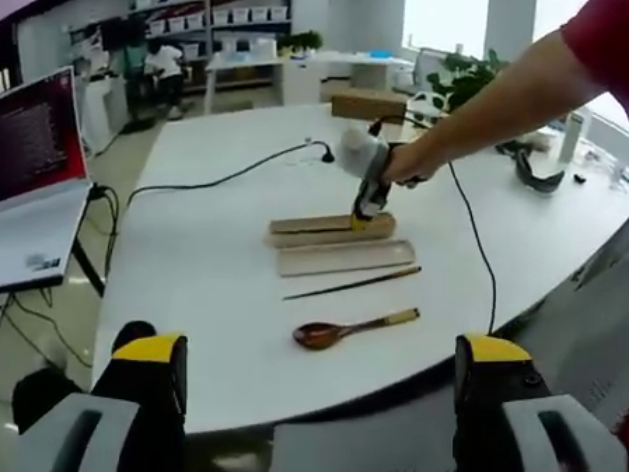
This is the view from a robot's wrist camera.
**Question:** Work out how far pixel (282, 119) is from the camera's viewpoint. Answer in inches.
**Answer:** 42.3 in.

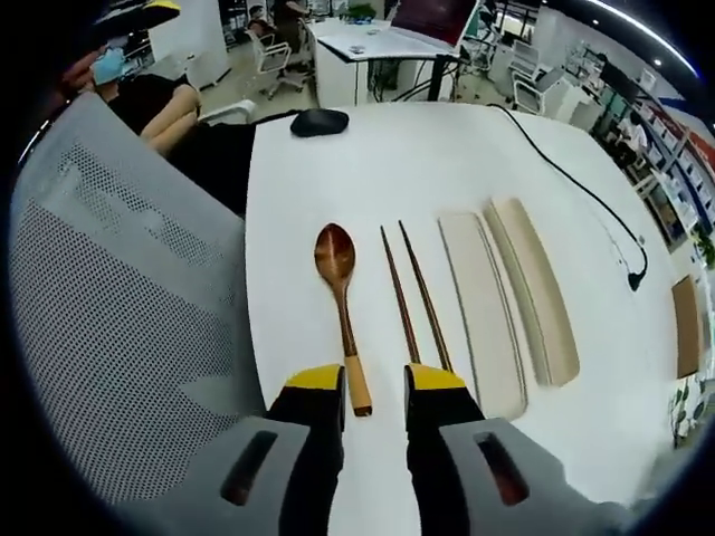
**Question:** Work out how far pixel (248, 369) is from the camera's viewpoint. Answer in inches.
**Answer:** 8.2 in.

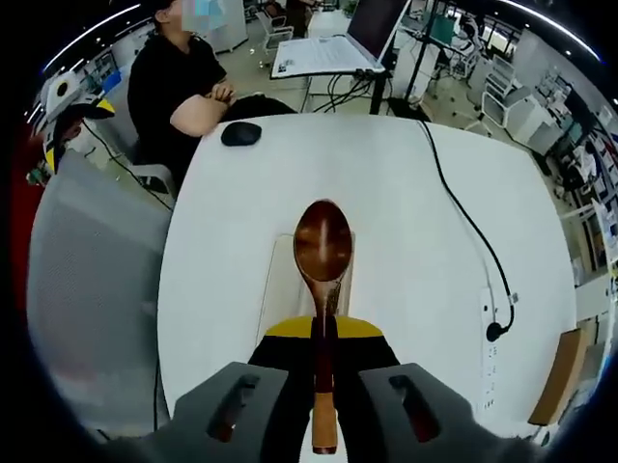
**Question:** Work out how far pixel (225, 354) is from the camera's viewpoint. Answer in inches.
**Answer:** 9.1 in.

